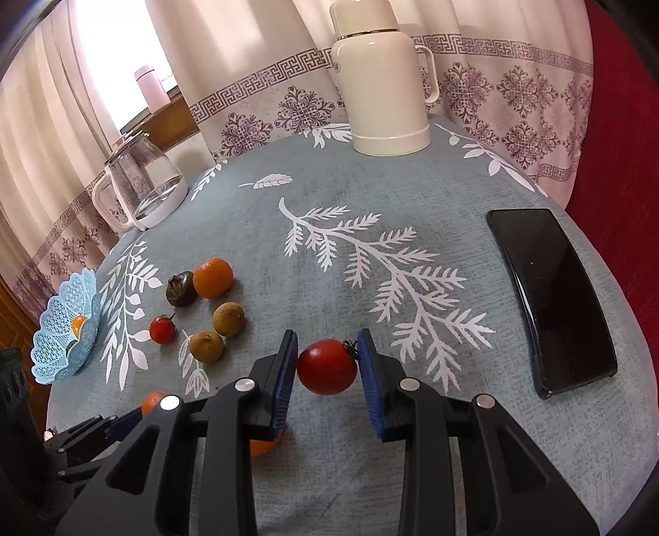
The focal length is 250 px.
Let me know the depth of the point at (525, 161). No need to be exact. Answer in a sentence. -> The distance from the camera to the point at (525, 161) is 509 millimeters.
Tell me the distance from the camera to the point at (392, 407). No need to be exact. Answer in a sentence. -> Looking through the camera, the point at (392, 407) is about 69 millimeters away.
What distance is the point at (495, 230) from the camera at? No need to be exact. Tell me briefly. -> The point at (495, 230) is at a depth of 181 millimeters.
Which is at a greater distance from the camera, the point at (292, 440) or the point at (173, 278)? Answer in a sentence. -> Of the point at (292, 440) and the point at (173, 278), the one with the larger depth is the point at (173, 278).
